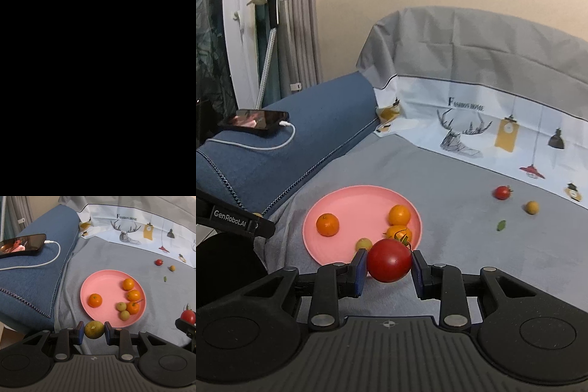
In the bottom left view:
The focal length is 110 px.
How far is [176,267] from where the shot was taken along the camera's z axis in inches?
18.56

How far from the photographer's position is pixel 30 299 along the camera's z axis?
0.625 feet

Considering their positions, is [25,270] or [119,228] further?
[119,228]

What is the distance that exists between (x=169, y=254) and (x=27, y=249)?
2.196 ft

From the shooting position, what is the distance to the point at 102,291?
347 mm

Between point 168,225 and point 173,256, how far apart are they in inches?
8.71

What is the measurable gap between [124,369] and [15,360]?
2.53 inches

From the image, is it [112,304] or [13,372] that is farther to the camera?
[112,304]

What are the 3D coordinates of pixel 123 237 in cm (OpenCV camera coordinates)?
(14.3, -31.5, 55.1)

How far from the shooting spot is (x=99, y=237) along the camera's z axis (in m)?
0.521

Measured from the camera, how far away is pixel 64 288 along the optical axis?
31.2 cm

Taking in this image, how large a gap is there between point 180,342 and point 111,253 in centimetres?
44.7

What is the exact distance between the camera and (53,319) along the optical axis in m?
0.266

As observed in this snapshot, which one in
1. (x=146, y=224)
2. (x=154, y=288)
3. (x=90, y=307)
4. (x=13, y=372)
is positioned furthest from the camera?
(x=146, y=224)

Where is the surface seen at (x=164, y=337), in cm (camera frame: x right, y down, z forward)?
(20.6, 13.1, 28.3)

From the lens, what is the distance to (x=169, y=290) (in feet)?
1.264

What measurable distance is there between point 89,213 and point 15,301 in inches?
21.93

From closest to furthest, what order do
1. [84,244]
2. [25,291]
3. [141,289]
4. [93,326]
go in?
[93,326] → [25,291] → [141,289] → [84,244]

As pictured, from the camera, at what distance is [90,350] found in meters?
0.255

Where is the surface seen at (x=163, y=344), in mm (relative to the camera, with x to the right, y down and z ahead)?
(53, 40, 72)

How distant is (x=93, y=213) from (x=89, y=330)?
642 mm

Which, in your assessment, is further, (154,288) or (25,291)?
(154,288)

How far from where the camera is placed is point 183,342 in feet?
0.899
